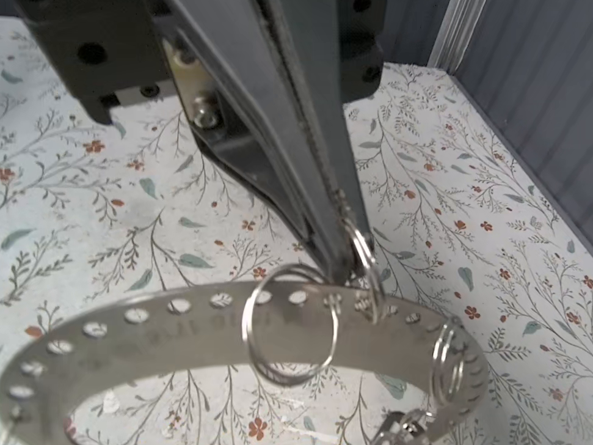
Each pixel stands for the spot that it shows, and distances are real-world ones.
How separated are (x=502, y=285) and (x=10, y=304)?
449 mm

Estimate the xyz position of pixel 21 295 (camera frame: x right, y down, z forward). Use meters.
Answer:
(-0.201, 0.054, 0.365)

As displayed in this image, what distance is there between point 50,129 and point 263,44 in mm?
468

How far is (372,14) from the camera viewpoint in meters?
0.144

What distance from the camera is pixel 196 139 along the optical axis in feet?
0.463

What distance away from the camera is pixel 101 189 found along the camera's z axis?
17.72 inches

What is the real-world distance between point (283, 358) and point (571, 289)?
1.572ft

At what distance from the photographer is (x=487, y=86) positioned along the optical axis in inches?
29.24

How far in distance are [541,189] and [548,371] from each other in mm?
317

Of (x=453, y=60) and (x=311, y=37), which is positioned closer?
(x=311, y=37)

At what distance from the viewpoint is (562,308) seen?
42.1 centimetres

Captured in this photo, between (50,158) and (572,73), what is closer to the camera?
(50,158)

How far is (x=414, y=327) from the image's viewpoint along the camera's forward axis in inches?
3.94

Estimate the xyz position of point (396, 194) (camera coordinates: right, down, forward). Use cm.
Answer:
(12.8, -3.3, 51.3)

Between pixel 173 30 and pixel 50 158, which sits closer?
pixel 173 30

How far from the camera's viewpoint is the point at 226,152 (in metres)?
0.136

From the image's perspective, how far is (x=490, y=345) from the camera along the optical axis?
1.238 ft

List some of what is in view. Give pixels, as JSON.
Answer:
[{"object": "small ring", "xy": [364, 257]}]
